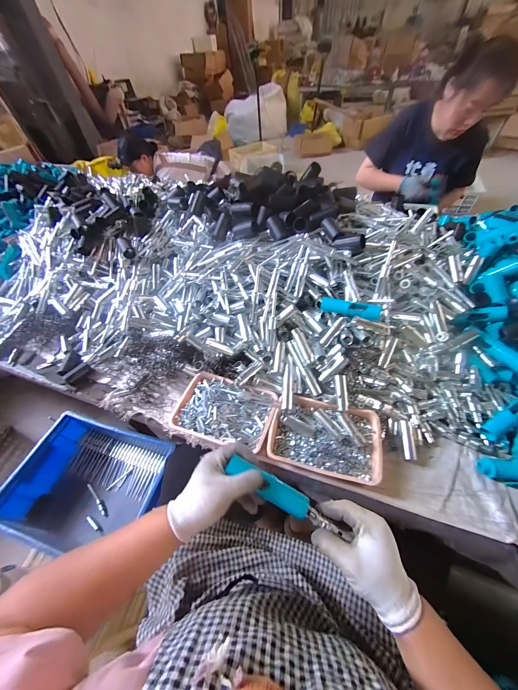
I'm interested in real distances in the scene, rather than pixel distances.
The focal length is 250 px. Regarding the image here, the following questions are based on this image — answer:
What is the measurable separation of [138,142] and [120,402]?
185.4 cm

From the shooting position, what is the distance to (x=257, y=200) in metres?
0.616

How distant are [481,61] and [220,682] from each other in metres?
1.591

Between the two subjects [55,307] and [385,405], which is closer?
[385,405]

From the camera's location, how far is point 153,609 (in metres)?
0.448

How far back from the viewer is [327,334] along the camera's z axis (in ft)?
1.755

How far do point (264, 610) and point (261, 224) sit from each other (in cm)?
69.5

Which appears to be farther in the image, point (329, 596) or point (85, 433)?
point (85, 433)

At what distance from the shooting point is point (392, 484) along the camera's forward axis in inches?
17.66

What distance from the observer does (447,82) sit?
3.036ft

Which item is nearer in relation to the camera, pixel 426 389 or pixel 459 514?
pixel 459 514

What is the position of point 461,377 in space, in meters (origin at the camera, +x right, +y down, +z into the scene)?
(0.422, 0.067, 0.511)

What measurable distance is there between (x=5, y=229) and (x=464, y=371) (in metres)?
1.574

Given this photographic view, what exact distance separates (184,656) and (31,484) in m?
0.791

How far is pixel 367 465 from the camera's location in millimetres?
455

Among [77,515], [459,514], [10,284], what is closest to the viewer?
[459,514]

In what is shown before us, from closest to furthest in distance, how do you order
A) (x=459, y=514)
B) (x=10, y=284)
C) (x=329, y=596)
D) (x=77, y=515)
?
(x=459, y=514), (x=329, y=596), (x=77, y=515), (x=10, y=284)

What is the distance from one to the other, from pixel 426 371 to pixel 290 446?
325mm

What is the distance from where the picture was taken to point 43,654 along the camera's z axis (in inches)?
7.68

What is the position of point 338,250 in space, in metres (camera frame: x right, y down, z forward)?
(0.175, -0.208, 0.542)

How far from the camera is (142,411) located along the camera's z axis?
567 millimetres

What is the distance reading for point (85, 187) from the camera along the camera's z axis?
906 mm

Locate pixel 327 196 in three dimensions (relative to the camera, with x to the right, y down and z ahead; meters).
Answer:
(0.179, -0.387, 0.642)
